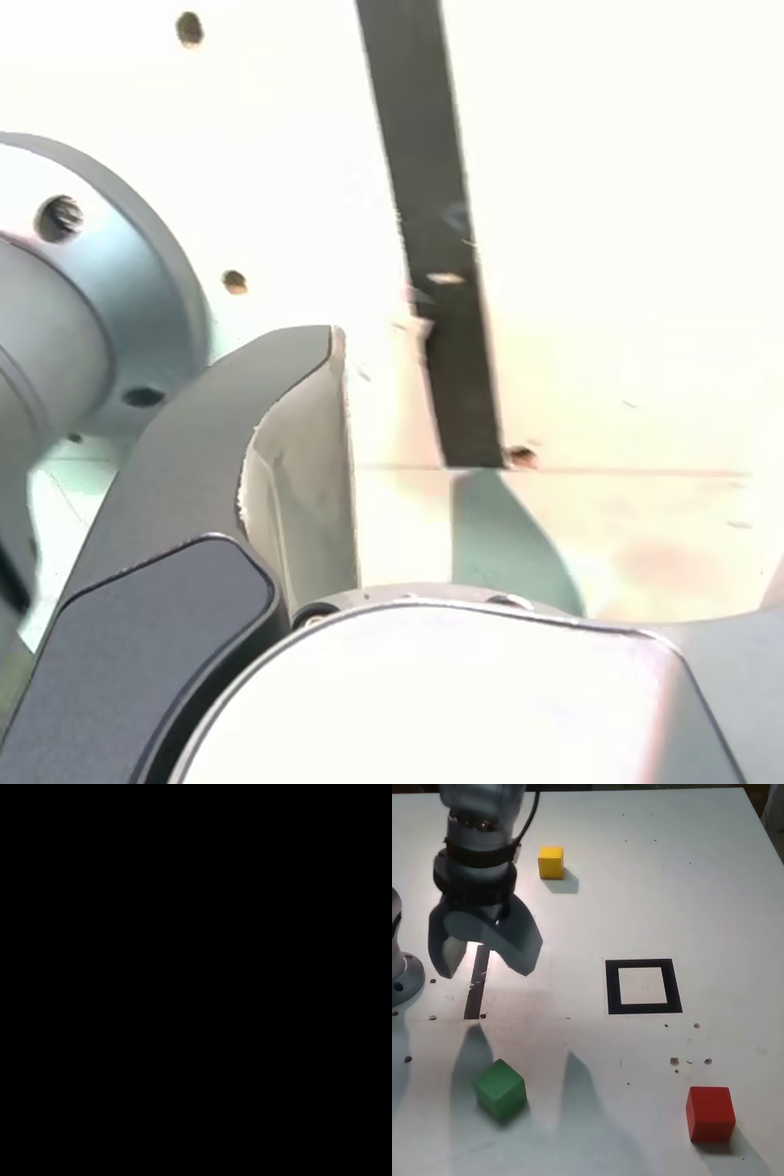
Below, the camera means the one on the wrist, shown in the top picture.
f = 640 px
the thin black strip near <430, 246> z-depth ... 7in
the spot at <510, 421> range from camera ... 8in
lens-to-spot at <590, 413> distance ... 8in
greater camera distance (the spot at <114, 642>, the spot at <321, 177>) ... the spot at <321, 177>
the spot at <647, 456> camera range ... 8in
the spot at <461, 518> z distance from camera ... 9in
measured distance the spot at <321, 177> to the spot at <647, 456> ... 5in
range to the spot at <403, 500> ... 9in
